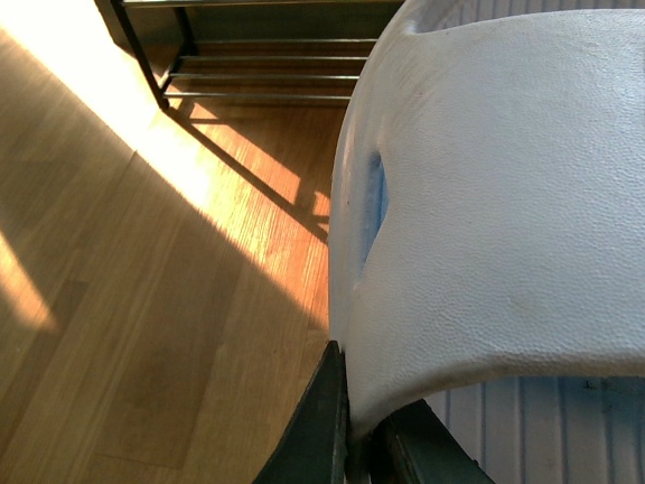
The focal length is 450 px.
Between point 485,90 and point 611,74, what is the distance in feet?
0.060

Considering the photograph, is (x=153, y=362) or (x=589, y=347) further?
(x=153, y=362)

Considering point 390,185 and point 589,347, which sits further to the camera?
point 390,185

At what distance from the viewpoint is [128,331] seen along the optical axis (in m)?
0.584

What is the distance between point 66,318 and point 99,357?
0.277ft

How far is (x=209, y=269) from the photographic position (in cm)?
62.1

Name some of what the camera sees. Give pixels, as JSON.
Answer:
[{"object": "shoe rack", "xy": [263, 49]}]

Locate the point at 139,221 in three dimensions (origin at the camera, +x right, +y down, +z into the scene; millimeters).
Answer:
(-280, -32, 679)

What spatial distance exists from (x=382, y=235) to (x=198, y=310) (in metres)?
0.548

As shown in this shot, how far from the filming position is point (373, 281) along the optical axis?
7.6 cm

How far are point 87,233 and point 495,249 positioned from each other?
2.375ft

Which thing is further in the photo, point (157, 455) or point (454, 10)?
point (157, 455)

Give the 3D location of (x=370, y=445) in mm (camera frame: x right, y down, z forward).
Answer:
(8, 33, 70)

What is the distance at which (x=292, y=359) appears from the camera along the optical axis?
54.2 centimetres

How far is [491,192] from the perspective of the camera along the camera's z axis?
0.213 feet

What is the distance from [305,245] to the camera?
24.74 inches

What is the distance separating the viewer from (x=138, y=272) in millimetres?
631

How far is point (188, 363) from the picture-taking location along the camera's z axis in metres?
0.552
